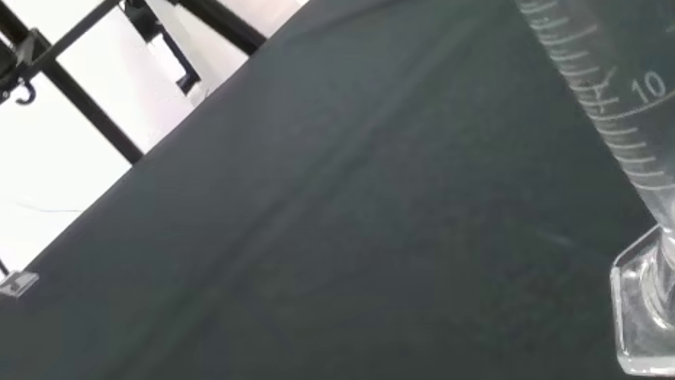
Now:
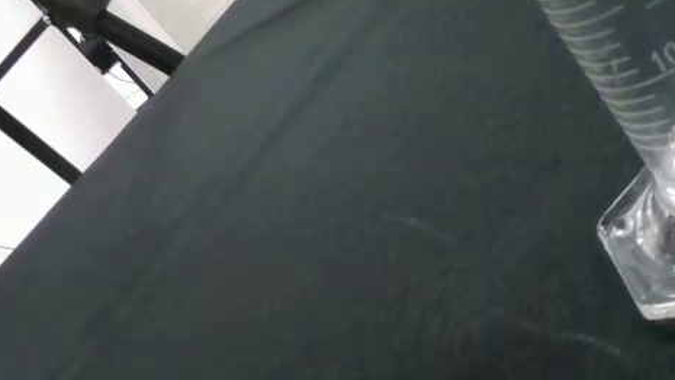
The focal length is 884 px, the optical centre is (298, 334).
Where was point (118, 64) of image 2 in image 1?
[160, 35]
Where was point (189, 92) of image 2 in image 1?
[277, 74]
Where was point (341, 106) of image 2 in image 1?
[464, 106]
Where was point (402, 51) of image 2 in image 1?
[534, 56]
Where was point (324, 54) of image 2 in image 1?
[438, 50]
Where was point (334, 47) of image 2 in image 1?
[450, 44]
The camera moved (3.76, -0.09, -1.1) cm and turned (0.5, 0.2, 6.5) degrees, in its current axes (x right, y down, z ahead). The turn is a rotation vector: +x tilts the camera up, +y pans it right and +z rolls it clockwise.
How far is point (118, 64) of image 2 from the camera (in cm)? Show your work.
In image 1: (160, 35)
Lens distortion: small
With the camera's turn undone = (160, 35) rotated by (-0.5, -0.2, -6.5) degrees = (125, 61)
Disparity in x = 125 − 118 = 7 px, too small to triangulate
Estimated depth ≈ 340.6 cm
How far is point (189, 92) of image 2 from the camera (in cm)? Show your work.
In image 1: (277, 74)
Lens distortion: small
With the camera's turn undone = (277, 74) rotated by (-0.5, -0.2, -6.5) degrees = (245, 87)
Disparity in x = 245 − 189 = 56 px
Pixels from centre = 245 − 298 = -53 px
Depth = (focal length × move right − pixels from centre × move ahead) ÷ disparity = (884 × 3.76 − (-53) × (-1.1)) ÷ 56 = (3323.84 − 58.3) ÷ 56 = 3265.54 ÷ 56 = 58.3 cm
